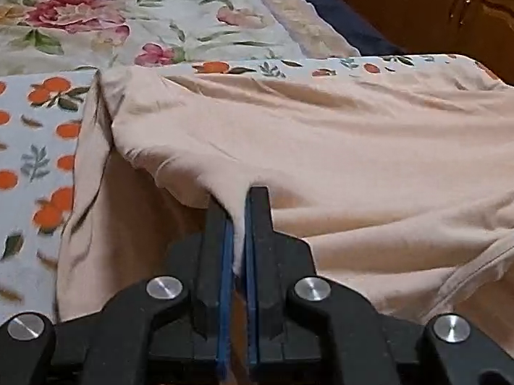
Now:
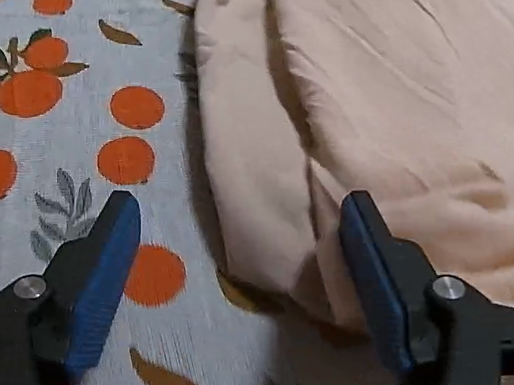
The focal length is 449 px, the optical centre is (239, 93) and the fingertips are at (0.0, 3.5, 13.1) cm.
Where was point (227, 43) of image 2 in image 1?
[80, 302]
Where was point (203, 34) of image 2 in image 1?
[63, 297]
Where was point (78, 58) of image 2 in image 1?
out of view
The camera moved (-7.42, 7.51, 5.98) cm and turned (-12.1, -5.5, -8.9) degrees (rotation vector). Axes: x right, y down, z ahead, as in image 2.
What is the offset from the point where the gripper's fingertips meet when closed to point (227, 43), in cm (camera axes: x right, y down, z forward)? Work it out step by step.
In image 1: (80, 302)
Lens distortion: too large to triangulate
Depth by eye ≈ 18.6 cm
Right of the camera = (x − centre x) × depth ÷ focal length = (227 − 239) × 18.6 ÷ 449 = -0.5 cm
Down from the camera = (y − centre y) × depth ÷ focal length = (43 − 93) × 18.6 ÷ 449 = -2.1 cm
From the fingertips = (right, down, depth) − fingertips = (-0.5, -2.1, 18.6) − (0.0, 3.5, 13.1) = (-0.5, -5.6, 5.5) cm
Between the fingers? no
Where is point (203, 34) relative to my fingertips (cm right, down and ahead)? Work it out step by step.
In image 1: (63, 297)
Lens distortion: too large to triangulate
Depth by eye ≈ 18.7 cm
Right of the camera = (x − centre x) × depth ÷ focal length = (203 − 239) × 18.7 ÷ 449 = -1.5 cm
Down from the camera = (y − centre y) × depth ÷ focal length = (34 − 93) × 18.7 ÷ 449 = -2.5 cm
From the fingertips = (right, down, depth) − fingertips = (-1.5, -2.5, 18.7) − (0.0, 3.5, 13.1) = (-1.5, -6.0, 5.6) cm
Between the fingers? no
